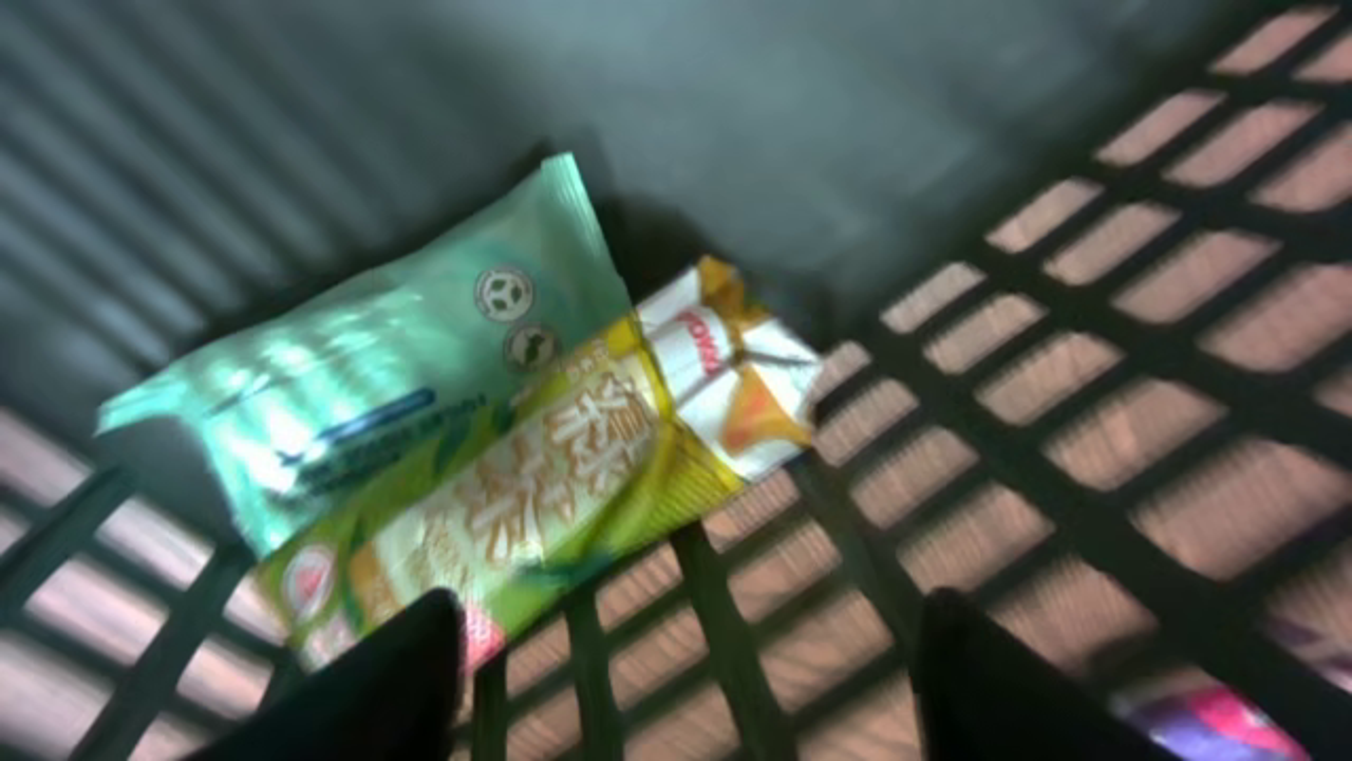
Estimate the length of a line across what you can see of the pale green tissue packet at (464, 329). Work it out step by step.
Physical size ≈ 11.8 cm
Edges: (212, 466), (608, 252)
Size in pixels = sqrt((608 - 212)^2 + (466 - 252)^2) = 450 px
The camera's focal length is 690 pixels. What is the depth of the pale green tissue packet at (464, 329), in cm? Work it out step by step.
Distance = focal length * physical size / size in pixels = 690 * 11.8 / 450 = 18.1 cm
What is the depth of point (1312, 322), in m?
0.12
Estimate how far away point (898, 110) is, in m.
0.19
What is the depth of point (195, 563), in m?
0.18
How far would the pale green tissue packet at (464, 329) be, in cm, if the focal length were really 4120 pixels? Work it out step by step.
Distance = focal length * physical size / size in pixels = 4120 * 11.8 / 450 = 108.0 cm
